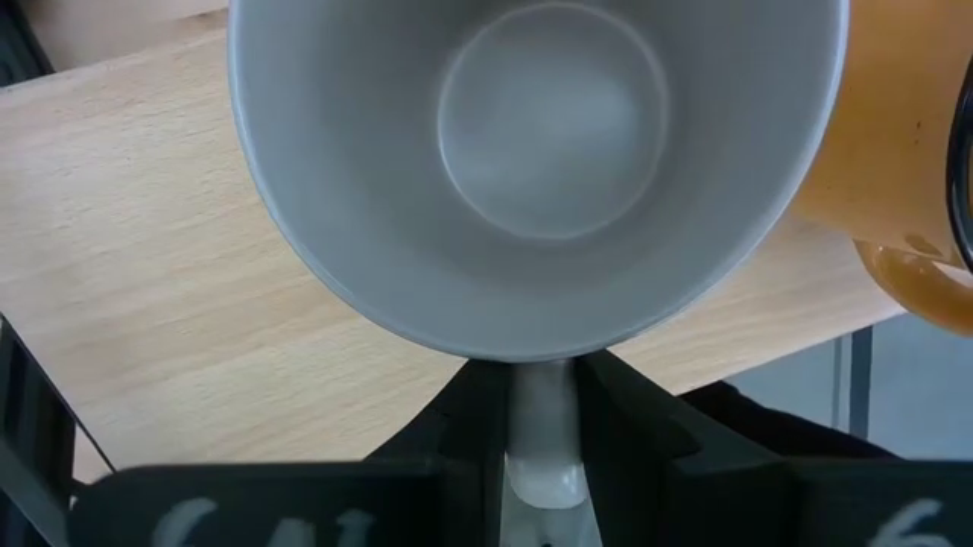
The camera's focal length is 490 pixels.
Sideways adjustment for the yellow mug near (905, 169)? Right by 9 cm.
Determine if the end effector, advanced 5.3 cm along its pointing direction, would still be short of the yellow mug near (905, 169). No.
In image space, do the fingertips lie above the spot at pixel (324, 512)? Yes.
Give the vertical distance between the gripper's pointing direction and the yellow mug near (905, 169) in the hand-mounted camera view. Up by 4 cm.
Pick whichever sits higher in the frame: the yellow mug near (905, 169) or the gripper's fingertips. The yellow mug near (905, 169).
